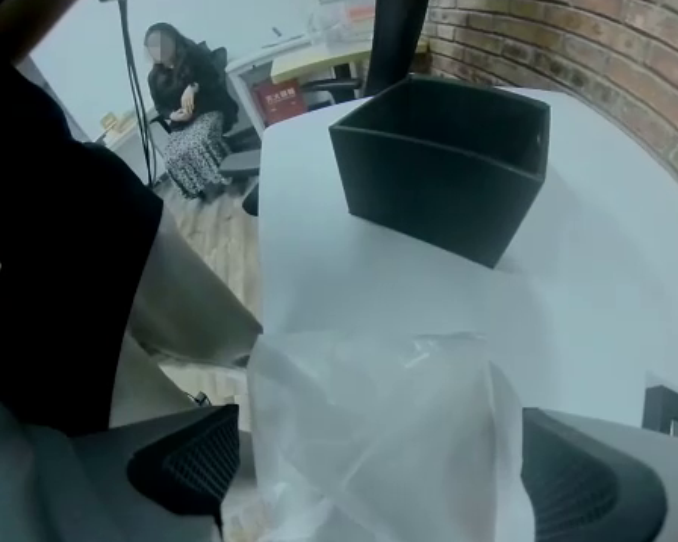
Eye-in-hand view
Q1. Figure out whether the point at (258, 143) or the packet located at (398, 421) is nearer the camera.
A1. The packet located at (398, 421).

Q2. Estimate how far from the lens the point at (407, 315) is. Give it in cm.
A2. 13.2 centimeters.

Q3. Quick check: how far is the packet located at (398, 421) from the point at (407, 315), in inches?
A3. 2.4 inches.

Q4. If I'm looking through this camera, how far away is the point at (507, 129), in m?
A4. 0.148 meters.

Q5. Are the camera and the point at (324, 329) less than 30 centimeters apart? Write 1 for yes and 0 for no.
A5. 1

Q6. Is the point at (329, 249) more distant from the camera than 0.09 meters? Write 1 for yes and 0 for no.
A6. 1

